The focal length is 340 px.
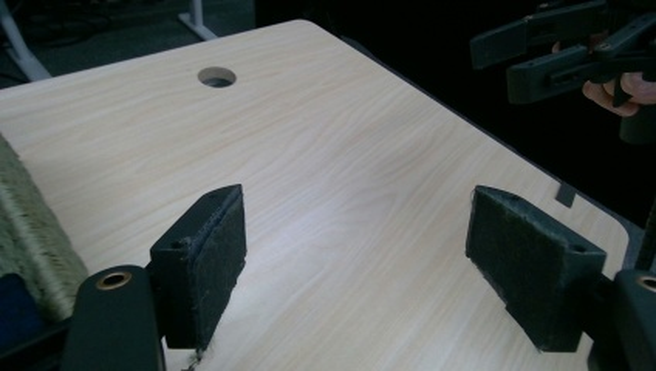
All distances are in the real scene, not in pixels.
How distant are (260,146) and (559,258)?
342 mm

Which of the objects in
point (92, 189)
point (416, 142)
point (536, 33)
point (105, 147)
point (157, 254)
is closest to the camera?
point (157, 254)

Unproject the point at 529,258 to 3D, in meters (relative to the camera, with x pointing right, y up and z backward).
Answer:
(0.046, -0.017, -0.076)

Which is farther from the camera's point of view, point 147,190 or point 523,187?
point 523,187

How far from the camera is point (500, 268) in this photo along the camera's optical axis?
0.281ft

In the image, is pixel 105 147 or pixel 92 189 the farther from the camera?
pixel 105 147

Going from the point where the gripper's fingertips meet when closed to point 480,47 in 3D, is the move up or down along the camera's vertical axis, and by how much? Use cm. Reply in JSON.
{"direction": "up", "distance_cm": 11.4}

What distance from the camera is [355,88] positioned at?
1.633 feet

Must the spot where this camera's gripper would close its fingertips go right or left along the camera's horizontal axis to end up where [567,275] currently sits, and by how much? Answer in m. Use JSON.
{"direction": "right", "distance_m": 0.038}

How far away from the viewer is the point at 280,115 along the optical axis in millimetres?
423

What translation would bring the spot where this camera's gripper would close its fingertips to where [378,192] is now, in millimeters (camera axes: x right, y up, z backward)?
(46, 0, -260)

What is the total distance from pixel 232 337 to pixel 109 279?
0.210 m

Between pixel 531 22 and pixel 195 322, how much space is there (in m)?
0.285

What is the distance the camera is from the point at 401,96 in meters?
0.510

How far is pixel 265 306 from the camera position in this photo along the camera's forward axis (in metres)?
0.267

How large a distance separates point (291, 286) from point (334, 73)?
0.348 metres

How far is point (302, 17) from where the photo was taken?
1474 millimetres

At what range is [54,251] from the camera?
0.505 ft

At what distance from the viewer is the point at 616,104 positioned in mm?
211

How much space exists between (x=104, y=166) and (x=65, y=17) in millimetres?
1839

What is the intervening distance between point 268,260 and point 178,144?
166 millimetres

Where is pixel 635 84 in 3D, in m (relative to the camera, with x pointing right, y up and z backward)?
(0.184, 0.061, -0.200)

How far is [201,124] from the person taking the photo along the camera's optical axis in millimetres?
384

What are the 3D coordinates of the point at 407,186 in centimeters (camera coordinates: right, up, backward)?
(9.2, -0.1, -38.9)

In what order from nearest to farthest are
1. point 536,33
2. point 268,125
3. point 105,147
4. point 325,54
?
point 536,33, point 105,147, point 268,125, point 325,54

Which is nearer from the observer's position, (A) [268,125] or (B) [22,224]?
(B) [22,224]

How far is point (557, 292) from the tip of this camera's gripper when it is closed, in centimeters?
6.1
